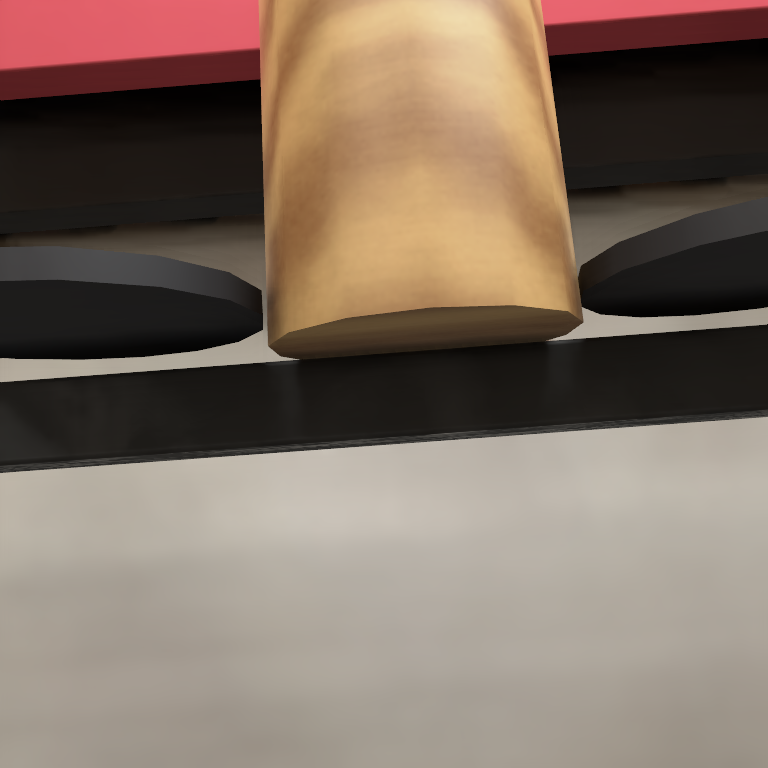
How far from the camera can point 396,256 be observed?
177 millimetres

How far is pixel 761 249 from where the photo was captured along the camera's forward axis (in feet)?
0.588

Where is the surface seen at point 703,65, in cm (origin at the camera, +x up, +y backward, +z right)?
(20.8, -45.0, 20.9)

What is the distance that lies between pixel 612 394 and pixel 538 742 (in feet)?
1.117

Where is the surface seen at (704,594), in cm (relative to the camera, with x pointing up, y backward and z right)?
(-14.8, -48.3, 22.5)

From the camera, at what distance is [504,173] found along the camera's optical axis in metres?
0.184

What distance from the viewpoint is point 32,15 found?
38.3 centimetres

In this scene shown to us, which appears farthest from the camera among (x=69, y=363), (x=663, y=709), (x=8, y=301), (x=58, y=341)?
(x=69, y=363)

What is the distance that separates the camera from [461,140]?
182 mm

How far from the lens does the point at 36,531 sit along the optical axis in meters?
0.498

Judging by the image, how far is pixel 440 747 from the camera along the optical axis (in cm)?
47.6

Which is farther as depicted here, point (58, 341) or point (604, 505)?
point (604, 505)

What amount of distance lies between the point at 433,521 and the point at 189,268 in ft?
1.141

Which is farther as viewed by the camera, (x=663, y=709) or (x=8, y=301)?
(x=663, y=709)

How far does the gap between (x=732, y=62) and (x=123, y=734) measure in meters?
0.614

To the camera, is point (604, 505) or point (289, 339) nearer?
point (289, 339)

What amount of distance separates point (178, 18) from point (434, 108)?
0.886 ft

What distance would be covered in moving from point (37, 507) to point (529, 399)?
40.8 cm

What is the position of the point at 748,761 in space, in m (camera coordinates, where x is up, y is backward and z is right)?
(-0.259, -0.471, 0.250)

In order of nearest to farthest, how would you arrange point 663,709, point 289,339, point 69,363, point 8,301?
1. point 8,301
2. point 289,339
3. point 663,709
4. point 69,363

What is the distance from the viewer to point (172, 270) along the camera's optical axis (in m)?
0.177

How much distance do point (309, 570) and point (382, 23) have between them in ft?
1.267

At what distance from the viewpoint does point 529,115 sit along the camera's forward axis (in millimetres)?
194
